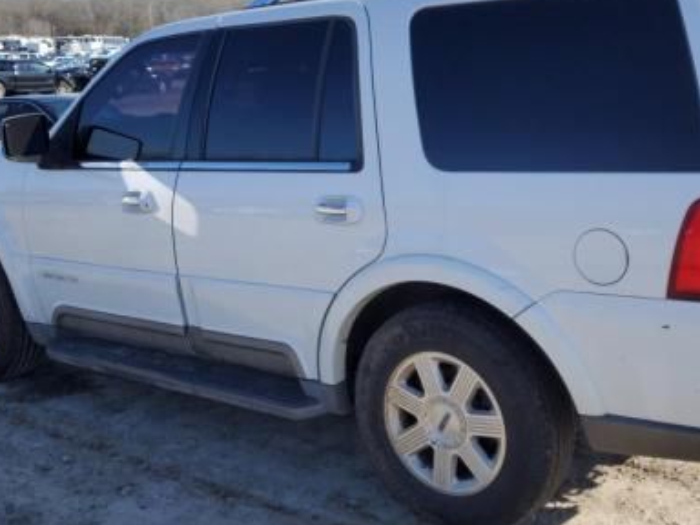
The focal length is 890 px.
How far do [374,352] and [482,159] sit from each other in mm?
864

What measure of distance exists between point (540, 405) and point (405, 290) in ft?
2.29

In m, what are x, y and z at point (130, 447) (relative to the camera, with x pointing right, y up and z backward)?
(-1.03, -0.87, -4.33)

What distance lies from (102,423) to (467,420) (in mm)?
2225

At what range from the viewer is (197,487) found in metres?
3.87

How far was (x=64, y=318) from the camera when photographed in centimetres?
473

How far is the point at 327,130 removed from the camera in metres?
3.51

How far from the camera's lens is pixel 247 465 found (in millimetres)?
4064

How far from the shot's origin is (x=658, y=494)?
354 centimetres

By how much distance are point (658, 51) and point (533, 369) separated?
3.70 ft

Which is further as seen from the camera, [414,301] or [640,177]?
[414,301]

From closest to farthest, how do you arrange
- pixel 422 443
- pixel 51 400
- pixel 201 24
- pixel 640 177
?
pixel 640 177, pixel 422 443, pixel 201 24, pixel 51 400

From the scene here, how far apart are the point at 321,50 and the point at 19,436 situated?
2.46 metres

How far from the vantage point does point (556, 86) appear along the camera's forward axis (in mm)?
2915

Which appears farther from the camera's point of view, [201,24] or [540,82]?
[201,24]

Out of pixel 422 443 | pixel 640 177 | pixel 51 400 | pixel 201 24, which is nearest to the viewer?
pixel 640 177

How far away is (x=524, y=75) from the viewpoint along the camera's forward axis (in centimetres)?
301

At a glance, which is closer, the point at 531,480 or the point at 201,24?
the point at 531,480

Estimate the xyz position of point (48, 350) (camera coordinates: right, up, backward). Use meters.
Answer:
(-1.56, -0.45, -4.77)

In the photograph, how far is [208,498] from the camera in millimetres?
3766

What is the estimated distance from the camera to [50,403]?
4.96m

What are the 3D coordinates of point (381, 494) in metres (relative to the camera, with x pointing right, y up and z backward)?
(0.13, -0.95, -3.71)

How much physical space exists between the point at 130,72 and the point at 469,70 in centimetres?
197
